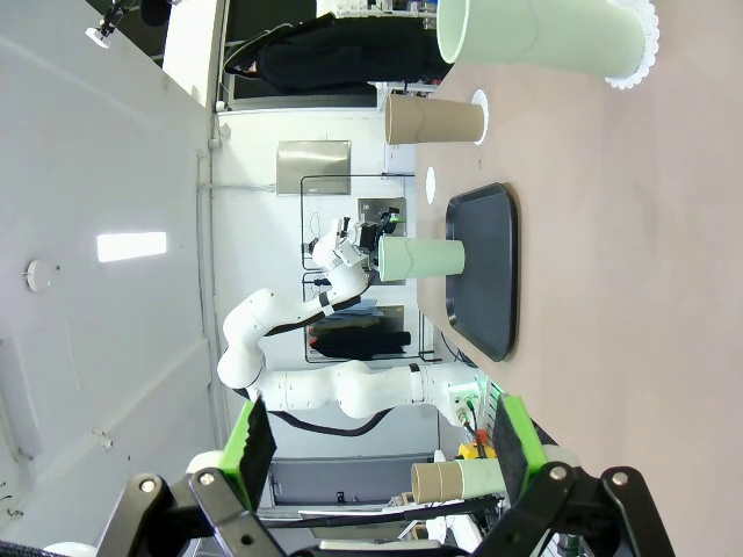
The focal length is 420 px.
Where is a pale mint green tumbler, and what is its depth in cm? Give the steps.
Position in the image: (406, 258)
Endpoints: (422, 239), (422, 276)
Size in pixels = 276 − 239 = 37 px
Real size ≈ 6.9 cm
Depth = focal length × real size ÷ size in pixels = 420 × 6.9 ÷ 37 = 78.3 cm
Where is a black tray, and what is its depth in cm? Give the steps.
Position in the image: (481, 215)
Endpoints: (481, 188), (481, 351)
Size in pixels = 351 − 188 = 163 px
Real size ≈ 26.3 cm
Depth = focal length × real size ÷ size in pixels = 420 × 26.3 ÷ 163 = 67.8 cm
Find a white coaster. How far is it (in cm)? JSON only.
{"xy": [620, 81], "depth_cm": 29.3}
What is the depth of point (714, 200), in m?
0.21
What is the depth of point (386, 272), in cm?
76.7
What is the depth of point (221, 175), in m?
4.25
